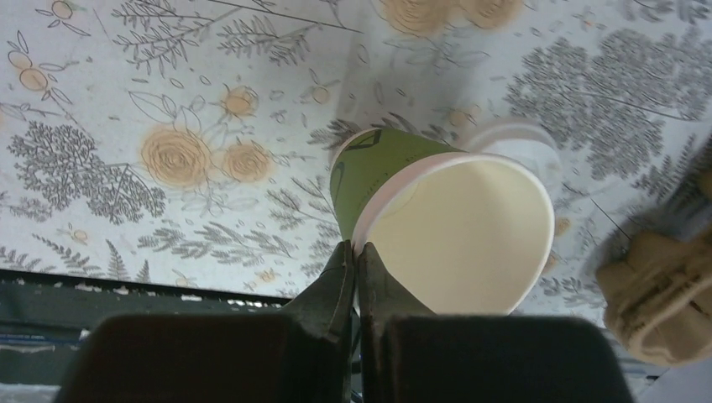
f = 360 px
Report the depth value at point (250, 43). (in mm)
Point (250, 43) sits about 196 mm away.
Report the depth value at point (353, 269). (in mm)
Point (353, 269) sits about 114 mm away.
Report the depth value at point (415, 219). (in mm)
Point (415, 219) sits about 196 mm away.
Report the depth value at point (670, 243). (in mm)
Point (670, 243) sits about 283 mm away.
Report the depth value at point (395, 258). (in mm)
Point (395, 258) sits about 185 mm away.
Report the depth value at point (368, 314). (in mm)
Point (368, 314) sits about 77 mm away.
